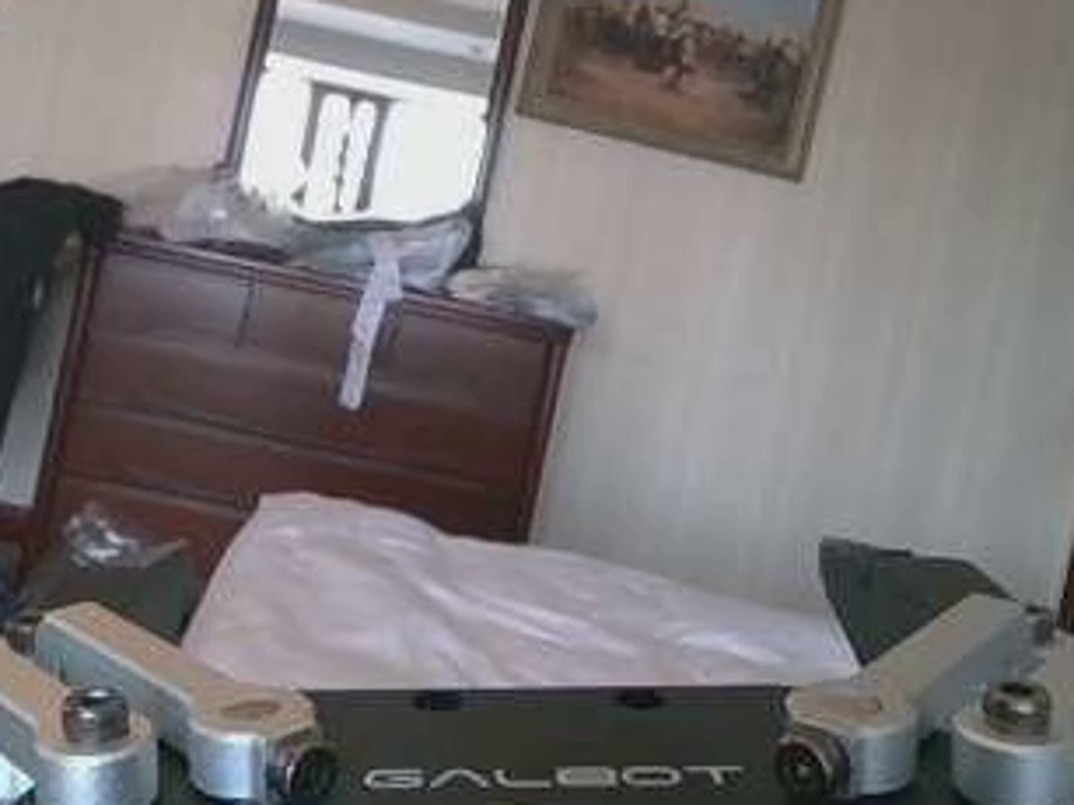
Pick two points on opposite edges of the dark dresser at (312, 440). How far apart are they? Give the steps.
True size ~ 113.0 cm
Edge pixels: (65, 391), (535, 485)
Size in pixels = sqrt((535 - 65)**2 + (485 - 391)**2) = 479 px
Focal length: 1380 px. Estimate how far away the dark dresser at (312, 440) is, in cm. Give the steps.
Distance from the camera = focal length * true size / size in pixels = 1380 * 113.0 / 479 = 325.6 cm
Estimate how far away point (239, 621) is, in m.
1.259
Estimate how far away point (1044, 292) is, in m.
3.833
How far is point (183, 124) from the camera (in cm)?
370.8
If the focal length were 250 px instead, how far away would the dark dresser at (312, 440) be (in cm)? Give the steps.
Distance from the camera = focal length * true size / size in pixels = 250 * 113.0 / 479 = 59.0 cm
